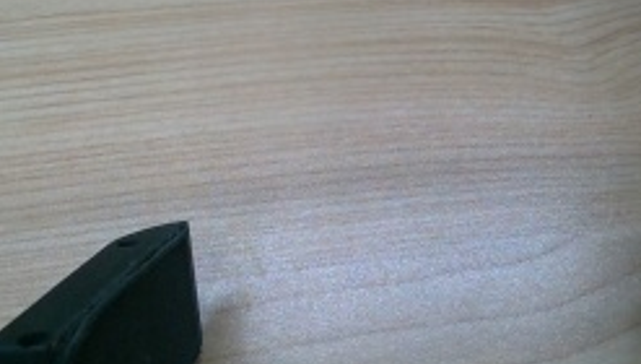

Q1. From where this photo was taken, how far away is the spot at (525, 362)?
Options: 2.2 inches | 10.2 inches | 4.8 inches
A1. 4.8 inches

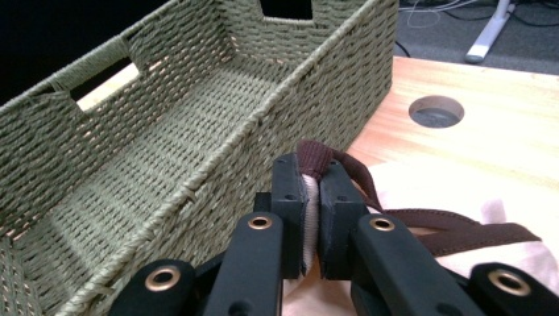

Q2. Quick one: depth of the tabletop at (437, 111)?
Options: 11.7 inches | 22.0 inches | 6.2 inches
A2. 11.7 inches

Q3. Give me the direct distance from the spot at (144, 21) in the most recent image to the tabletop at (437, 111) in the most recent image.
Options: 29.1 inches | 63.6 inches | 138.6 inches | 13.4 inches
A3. 13.4 inches

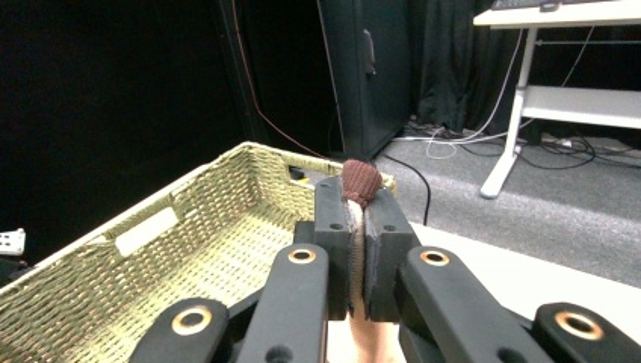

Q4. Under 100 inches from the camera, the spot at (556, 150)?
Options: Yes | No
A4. Yes

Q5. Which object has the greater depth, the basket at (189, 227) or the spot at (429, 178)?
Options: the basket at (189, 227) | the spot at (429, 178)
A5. the spot at (429, 178)

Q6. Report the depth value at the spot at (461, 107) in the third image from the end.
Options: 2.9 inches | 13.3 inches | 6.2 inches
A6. 6.2 inches

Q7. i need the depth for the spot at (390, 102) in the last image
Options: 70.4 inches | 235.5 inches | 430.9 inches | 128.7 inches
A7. 70.4 inches

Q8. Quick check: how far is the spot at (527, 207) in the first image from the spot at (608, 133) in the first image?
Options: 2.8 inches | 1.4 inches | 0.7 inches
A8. 1.4 inches

